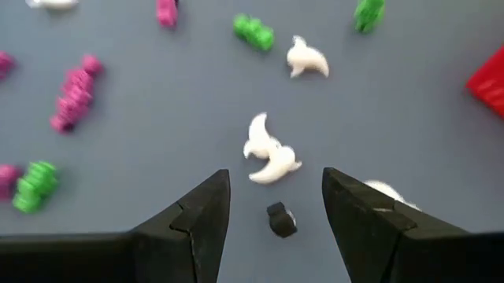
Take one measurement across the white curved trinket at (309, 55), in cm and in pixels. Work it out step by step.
Actual size: about 2.6 cm
Edges: (286, 56), (323, 55)
Size in the image = sqrt((323 - 286)^2 + (56 - 55)^2) = 37 px
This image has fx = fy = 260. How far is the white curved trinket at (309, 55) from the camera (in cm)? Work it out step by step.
Depth = focal length * actual size / size in the image = 260 * 2.6 / 37 = 18.3 cm
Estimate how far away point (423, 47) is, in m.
0.183
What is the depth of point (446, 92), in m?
0.174
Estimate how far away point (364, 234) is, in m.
0.075
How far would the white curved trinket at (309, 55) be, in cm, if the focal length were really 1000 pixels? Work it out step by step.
Depth = focal length * actual size / size in the image = 1000 * 2.6 / 37 = 70.3 cm
